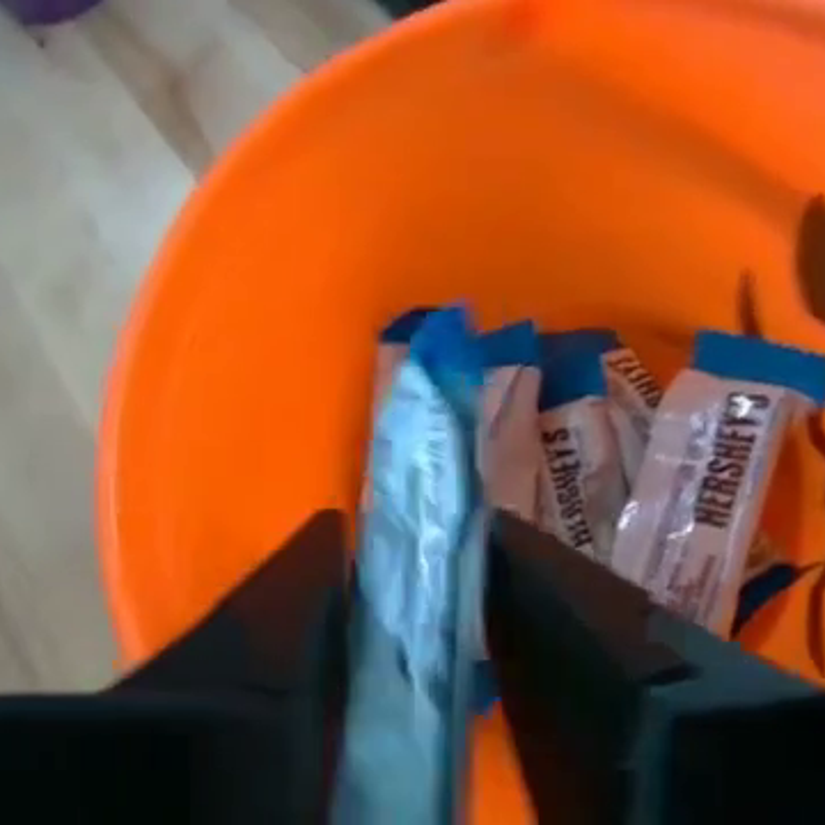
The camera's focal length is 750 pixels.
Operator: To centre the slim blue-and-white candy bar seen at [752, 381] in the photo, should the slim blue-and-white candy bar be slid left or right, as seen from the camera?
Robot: left
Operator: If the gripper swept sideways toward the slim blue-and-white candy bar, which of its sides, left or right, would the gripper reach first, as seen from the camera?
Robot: left
